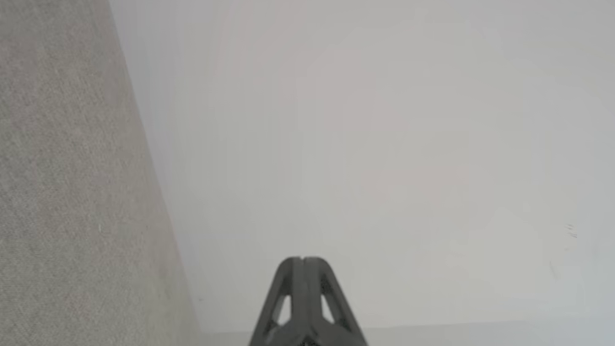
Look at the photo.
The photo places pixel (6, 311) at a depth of 7.7 inches.
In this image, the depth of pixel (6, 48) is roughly 8.5 inches.
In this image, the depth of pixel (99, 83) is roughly 12.6 inches.
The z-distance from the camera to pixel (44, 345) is 8.7 inches.
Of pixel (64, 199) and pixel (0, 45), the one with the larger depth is pixel (64, 199).
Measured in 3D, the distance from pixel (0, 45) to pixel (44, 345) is 6.3 inches.
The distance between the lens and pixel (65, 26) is 10.9 inches.
